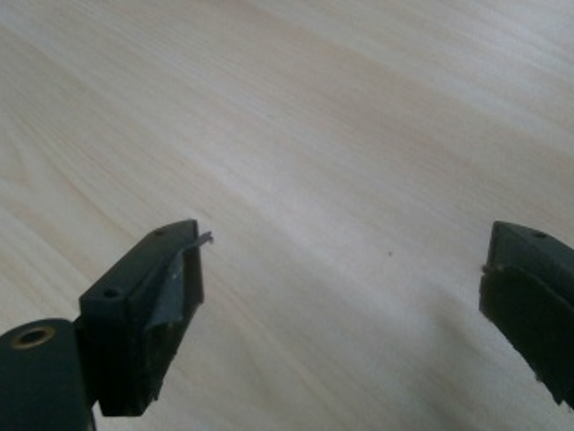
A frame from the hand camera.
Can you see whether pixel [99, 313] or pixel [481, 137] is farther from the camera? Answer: pixel [481, 137]
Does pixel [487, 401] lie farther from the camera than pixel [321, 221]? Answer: No
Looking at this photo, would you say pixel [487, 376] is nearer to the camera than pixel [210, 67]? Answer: Yes
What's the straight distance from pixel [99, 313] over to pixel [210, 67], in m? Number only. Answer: 0.140
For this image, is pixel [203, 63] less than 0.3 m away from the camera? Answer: Yes
